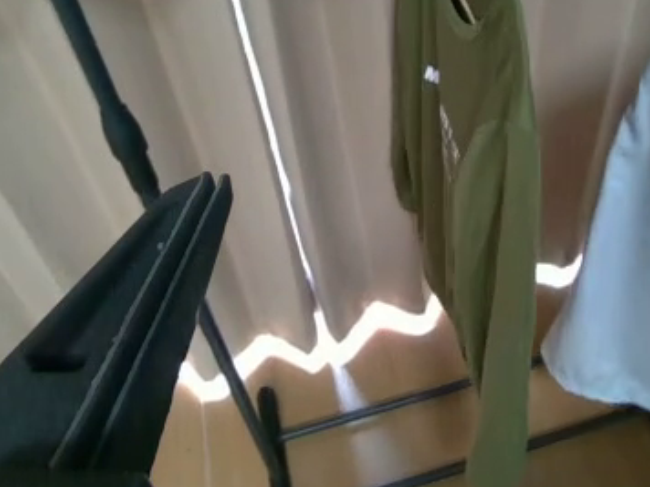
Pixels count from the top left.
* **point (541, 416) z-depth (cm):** 114.6
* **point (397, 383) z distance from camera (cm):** 121.9
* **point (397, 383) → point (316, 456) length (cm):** 21.0
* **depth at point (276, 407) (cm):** 121.5
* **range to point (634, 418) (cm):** 111.3
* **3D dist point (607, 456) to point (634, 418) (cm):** 10.1
